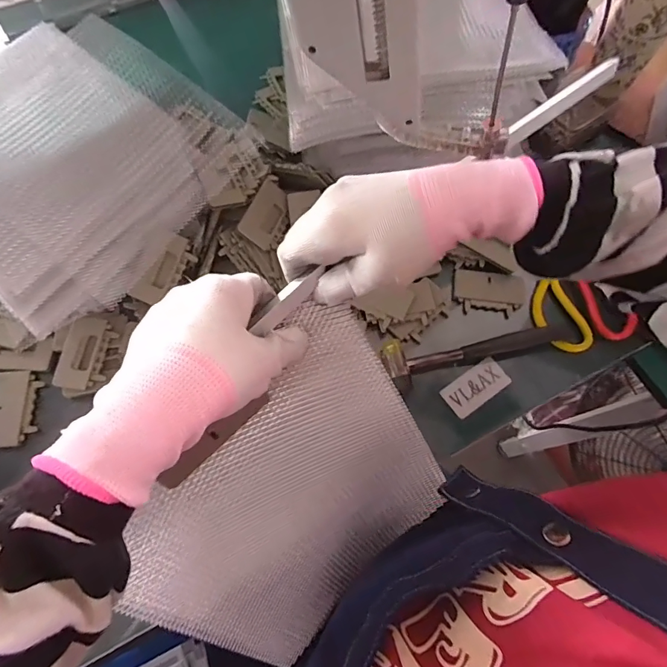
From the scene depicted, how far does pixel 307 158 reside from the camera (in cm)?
55.7

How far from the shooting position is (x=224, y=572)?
370mm

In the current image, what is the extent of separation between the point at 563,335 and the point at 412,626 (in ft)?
1.317

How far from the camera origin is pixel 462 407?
1.629 feet

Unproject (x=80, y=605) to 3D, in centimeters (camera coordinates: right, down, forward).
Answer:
(-10.2, 10.9, 17.3)

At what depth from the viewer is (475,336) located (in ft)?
1.789

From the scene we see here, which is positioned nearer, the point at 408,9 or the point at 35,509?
the point at 35,509

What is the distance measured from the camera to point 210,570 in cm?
36.2

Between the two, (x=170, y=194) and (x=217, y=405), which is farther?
(x=170, y=194)

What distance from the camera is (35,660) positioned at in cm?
15.9

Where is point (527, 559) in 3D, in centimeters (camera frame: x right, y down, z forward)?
(11.2, 13.0, 24.8)

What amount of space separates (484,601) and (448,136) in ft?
0.924

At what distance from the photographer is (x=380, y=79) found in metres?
0.249

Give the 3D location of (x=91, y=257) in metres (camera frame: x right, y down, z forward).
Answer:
(-0.262, -0.082, 0.465)

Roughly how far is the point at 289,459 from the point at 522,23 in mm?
517

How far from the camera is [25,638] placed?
152 mm

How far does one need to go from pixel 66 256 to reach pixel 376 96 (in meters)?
0.372

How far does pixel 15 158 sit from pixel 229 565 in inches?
19.59

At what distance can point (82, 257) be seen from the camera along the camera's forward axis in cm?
46.1

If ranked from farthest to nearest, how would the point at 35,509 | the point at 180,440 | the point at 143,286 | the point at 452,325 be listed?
1. the point at 452,325
2. the point at 143,286
3. the point at 180,440
4. the point at 35,509

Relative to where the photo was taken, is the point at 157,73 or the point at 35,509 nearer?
the point at 35,509

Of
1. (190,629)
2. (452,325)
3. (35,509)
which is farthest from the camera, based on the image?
(452,325)

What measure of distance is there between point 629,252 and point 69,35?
668 millimetres
